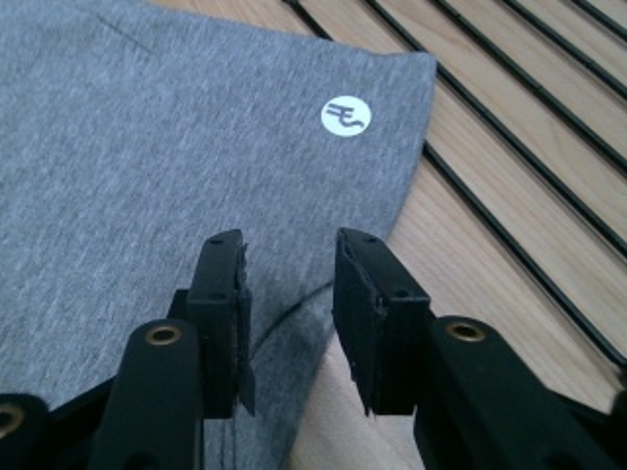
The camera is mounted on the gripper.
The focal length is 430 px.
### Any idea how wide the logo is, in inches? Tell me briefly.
Roughly 0.7 in.

